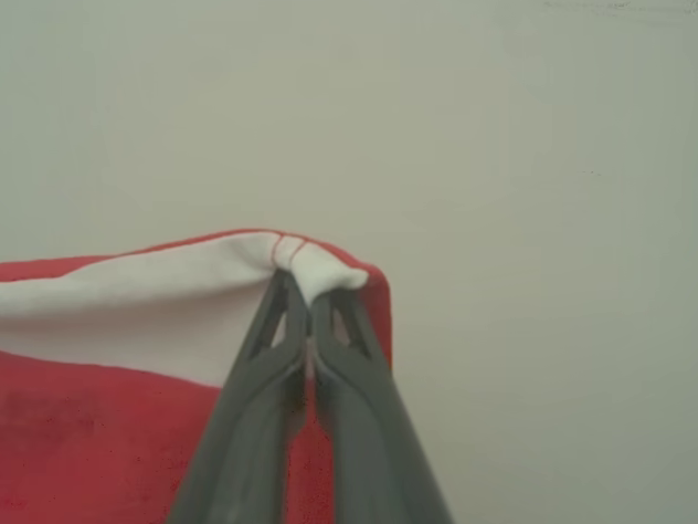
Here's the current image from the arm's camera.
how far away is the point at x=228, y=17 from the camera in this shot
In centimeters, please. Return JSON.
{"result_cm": 43.7}
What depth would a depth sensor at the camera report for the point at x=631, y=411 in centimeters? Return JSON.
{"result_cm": 41.3}
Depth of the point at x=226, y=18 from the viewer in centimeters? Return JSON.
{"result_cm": 43.8}
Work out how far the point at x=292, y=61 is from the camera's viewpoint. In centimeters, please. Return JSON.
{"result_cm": 43.5}
